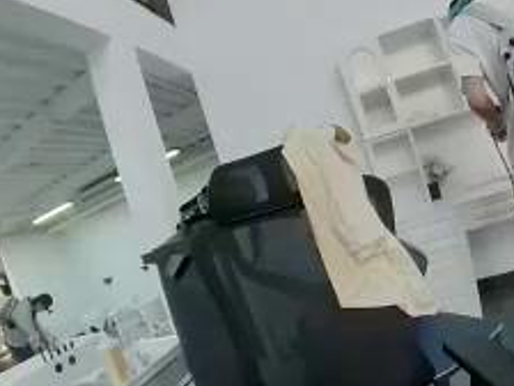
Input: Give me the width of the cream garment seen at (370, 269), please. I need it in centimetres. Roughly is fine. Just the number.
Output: 15
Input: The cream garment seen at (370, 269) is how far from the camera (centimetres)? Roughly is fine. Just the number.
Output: 77
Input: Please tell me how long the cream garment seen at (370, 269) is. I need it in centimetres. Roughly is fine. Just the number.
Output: 47
